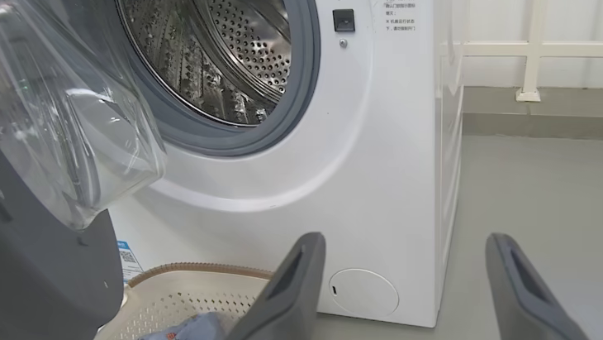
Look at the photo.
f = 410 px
Q: What's the camera depth reading for the point at 356,45?
A: Approximately 414 millimeters
Q: Please give distance of the cream basket at 194,295 from the point at 501,58.
A: Approximately 1058 millimeters
Q: Could you check if the cream basket at 194,295 is closer to the camera than 510 millimeters? Return a boolean.
A: False
